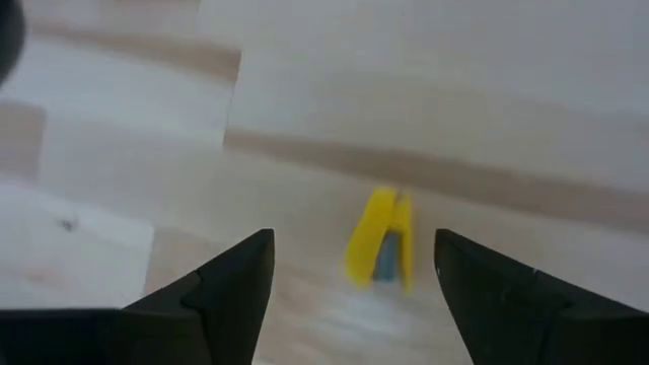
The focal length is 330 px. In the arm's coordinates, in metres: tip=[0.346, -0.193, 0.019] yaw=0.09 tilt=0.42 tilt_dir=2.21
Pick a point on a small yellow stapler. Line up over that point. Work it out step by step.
Small yellow stapler: at (380, 241)
Going straight down, the gripper lands at: (362, 236)
Error right in the picture ≈ 0.007 m
Error up in the picture ≈ -0.002 m
Picture right, in the arm's axes = (cos(yaw), sin(yaw)) = (cos(0.09), sin(0.09)) = (0.996, 0.090)
Picture up, in the arm's axes = (-sin(yaw), cos(yaw)) = (-0.090, 0.996)
Move = error right · picture right + error up · picture up = 0.007 · (0.996, 0.090) + (-0.002) · (-0.090, 0.996) = (0.007, -0.001) m
Goal = tip + move = (0.346, -0.193) + (0.007, -0.001) = (0.353, -0.194) m
Distance to move = √(0.007² + (-0.001)²) = 0.007 m
Lined up before the move (within 0.02 m)? 0.007 < 0.02, so yes
